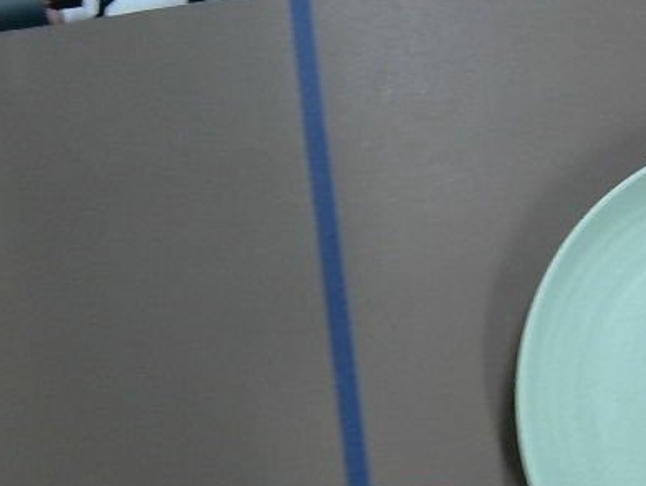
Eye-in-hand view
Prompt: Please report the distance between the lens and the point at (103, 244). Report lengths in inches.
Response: The camera is 14.8 in from the point at (103, 244).

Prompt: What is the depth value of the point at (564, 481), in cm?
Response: Looks like 33.1 cm.

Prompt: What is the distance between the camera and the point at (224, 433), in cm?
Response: 35.0 cm from the camera.

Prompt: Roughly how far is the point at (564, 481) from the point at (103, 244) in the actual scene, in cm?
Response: It's about 24.2 cm.

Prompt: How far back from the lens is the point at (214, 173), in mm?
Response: It's roughly 380 mm from the lens.

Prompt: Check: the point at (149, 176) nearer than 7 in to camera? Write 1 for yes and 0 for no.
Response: 0

